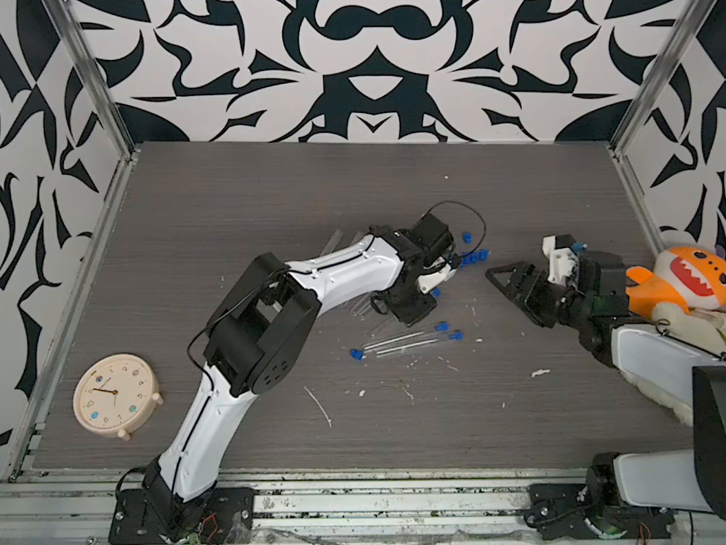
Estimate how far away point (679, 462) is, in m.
0.54
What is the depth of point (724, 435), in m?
0.45
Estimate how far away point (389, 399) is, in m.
0.86
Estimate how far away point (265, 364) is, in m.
0.54
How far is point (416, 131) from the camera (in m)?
1.25
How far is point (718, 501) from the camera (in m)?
0.46
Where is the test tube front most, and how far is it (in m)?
(457, 335), 0.930 m
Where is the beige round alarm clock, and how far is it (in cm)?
(117, 394), 83.8 cm
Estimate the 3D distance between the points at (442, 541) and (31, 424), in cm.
68.7
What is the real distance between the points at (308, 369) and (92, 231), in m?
0.59
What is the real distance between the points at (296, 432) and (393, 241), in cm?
36.5
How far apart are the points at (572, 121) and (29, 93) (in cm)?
114.1
